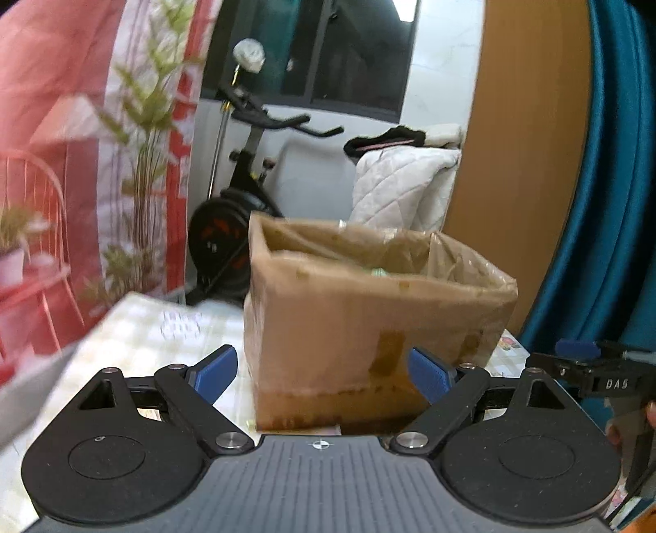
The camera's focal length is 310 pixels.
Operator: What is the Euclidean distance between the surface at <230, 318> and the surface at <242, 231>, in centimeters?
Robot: Close to 78.3 cm.
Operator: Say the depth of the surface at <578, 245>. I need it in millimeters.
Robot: Close to 543 mm.
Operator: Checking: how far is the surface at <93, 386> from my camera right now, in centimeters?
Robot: 7.1 cm or so.
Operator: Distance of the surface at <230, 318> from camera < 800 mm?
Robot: Yes.
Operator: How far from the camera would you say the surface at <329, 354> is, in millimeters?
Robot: It's roughly 265 mm from the lens.
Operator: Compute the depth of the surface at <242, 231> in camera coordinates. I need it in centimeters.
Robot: It's about 125.6 cm away.
